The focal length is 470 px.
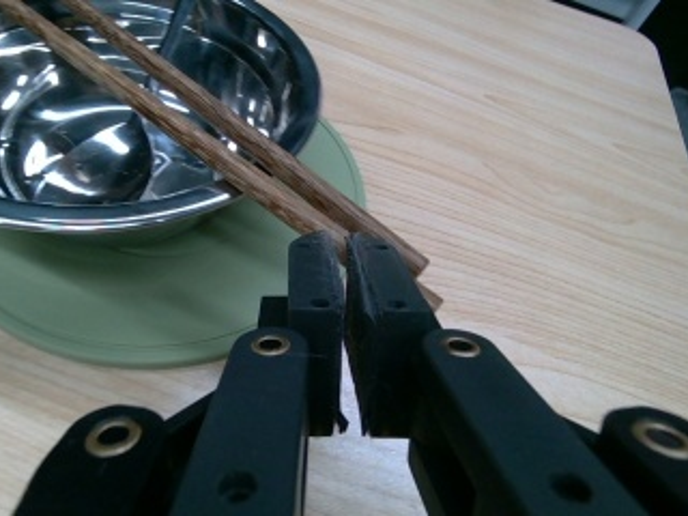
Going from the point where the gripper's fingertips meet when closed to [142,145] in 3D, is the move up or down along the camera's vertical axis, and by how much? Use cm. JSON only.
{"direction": "up", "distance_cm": 5.0}

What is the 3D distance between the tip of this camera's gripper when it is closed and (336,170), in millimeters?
102

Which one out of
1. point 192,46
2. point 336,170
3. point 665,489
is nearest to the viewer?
point 665,489

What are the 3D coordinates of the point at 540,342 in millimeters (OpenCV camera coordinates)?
(73, 32, 183)

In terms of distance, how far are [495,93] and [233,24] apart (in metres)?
0.17

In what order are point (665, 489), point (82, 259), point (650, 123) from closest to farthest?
point (665, 489), point (82, 259), point (650, 123)

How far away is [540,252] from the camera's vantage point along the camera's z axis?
0.694 feet

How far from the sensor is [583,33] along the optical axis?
36.5 centimetres

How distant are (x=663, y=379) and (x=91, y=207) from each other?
0.675 feet

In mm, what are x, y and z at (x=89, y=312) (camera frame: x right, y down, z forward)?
(-79, 17, 138)

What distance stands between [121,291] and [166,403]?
0.04 m

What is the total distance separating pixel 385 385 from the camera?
81mm

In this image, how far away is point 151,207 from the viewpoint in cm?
11.1

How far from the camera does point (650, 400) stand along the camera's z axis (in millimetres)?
180

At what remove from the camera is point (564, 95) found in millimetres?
299

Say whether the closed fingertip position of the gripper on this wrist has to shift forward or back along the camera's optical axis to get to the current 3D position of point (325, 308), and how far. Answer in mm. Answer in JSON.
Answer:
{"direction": "back", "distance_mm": 34}

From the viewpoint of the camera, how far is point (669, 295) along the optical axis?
215mm

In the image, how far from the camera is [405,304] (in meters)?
0.08

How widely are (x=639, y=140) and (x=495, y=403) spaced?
284 mm

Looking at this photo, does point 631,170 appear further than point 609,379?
Yes

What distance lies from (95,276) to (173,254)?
0.084 ft

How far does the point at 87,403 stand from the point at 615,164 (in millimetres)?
276

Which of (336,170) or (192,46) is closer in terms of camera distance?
(192,46)

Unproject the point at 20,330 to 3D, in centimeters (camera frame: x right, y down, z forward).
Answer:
(-9.7, 2.2, 13.0)

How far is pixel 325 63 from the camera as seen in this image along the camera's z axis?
10.18 inches

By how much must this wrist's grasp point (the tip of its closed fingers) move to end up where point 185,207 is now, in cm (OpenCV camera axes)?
(-3.8, -2.1, 0.1)

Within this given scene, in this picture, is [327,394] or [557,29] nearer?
[327,394]
